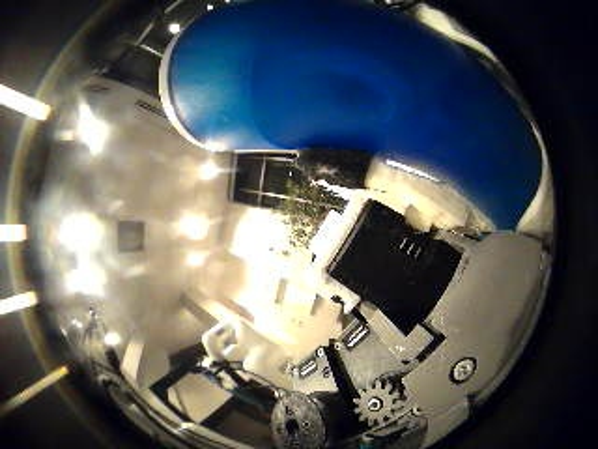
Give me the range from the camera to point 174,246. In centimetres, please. The camera is 221.4 centimetres from point 174,246.
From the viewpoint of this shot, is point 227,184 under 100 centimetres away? No.
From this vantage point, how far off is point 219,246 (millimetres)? 3375 millimetres, roughly.
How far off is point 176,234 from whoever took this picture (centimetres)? Estimated at 222.8 centimetres.
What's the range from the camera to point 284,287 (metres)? Close to 3.155 metres.
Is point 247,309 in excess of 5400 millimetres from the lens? No.
